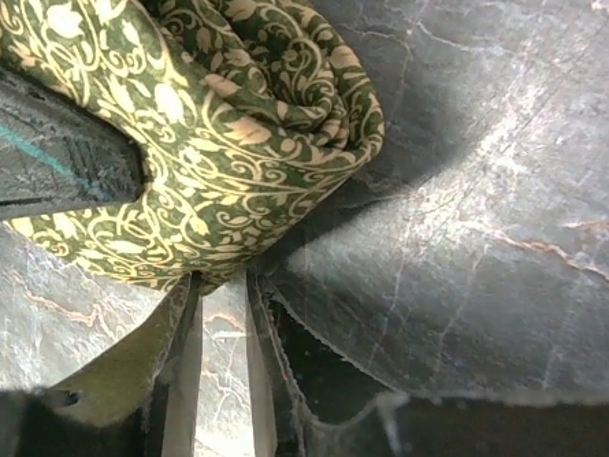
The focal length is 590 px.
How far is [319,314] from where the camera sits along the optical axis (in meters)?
0.144

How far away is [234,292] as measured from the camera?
0.524ft

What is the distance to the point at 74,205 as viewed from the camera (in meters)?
0.110

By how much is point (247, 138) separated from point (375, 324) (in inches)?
2.35

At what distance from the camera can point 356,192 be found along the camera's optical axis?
135mm

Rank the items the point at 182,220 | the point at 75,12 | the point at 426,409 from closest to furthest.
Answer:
the point at 426,409, the point at 75,12, the point at 182,220

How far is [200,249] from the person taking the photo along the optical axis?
4.62 inches

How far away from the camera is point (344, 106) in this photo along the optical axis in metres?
0.111

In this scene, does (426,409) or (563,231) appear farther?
(563,231)

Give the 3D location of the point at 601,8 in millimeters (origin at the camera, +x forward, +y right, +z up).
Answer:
(104, 49, 36)

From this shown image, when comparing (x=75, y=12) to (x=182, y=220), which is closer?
(x=75, y=12)

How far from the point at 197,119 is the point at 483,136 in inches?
2.21

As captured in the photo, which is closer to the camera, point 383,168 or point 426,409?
point 426,409

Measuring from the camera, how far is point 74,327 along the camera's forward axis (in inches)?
8.24

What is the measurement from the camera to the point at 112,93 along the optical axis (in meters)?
0.097

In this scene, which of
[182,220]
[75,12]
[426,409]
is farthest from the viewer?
[182,220]

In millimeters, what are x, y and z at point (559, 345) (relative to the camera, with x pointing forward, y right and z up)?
(114, 46, -21)

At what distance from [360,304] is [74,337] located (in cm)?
12.4

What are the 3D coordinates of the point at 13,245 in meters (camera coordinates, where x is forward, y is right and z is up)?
(0.231, -0.120, -0.007)

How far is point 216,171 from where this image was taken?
10.1 centimetres

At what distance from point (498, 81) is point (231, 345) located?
95 millimetres

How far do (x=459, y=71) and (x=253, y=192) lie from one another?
4.8 cm
